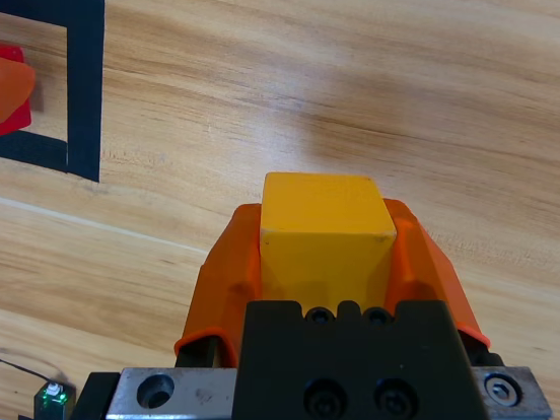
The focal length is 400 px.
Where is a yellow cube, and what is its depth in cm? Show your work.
Location: (327, 224)
Endpoints: (261, 241), (390, 247)
Apparent span = √((390 − 261)² + (247 − 241)²) = 129 px
Actual span ≈ 3.8 cm
Depth = focal length × actual span ÷ apparent span = 400 × 3.8 ÷ 129 = 11.8 cm
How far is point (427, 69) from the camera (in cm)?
19.0
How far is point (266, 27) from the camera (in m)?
0.191
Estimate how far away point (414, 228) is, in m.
0.120
